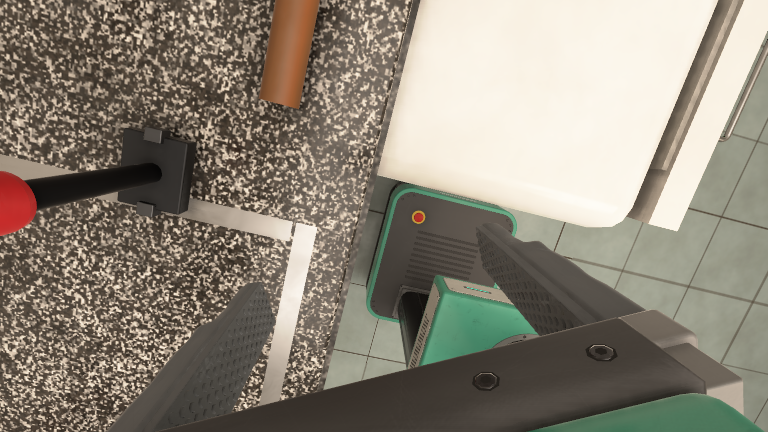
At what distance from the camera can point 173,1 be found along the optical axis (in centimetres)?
49.7

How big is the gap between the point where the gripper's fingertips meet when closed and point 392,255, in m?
1.117

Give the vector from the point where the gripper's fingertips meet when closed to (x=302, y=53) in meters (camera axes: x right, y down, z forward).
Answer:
(-0.104, -0.247, 0.295)

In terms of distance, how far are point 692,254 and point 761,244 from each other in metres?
0.318

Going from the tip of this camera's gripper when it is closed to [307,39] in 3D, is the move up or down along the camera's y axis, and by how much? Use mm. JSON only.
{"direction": "up", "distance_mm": 266}

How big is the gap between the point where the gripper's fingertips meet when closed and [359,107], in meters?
0.406

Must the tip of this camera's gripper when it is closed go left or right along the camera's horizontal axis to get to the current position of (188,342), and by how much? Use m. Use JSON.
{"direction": "left", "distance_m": 0.067}

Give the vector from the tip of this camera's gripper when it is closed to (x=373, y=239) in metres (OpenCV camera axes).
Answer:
(-0.040, 0.071, 1.359)

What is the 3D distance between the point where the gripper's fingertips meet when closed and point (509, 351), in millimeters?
118

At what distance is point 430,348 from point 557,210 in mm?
343

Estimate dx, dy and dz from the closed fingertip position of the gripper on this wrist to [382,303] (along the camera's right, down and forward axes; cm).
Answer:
(0.0, 29.7, 115.3)

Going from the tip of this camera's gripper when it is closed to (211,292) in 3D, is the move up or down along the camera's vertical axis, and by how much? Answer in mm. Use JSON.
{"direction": "down", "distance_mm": 98}

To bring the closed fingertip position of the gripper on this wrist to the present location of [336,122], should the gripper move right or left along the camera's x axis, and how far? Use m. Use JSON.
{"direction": "left", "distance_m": 0.067}

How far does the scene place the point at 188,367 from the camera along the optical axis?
0.115 m

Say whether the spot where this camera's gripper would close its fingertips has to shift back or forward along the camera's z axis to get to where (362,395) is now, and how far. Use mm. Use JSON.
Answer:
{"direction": "back", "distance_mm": 116}

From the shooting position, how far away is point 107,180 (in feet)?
1.353

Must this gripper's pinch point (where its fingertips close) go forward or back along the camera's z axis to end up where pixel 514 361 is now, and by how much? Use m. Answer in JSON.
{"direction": "back", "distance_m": 0.117}

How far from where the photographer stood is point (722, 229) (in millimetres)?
1596

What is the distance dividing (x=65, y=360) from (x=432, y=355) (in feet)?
2.078

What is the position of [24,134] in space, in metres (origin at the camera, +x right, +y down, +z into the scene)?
(-0.532, -0.121, 0.529)
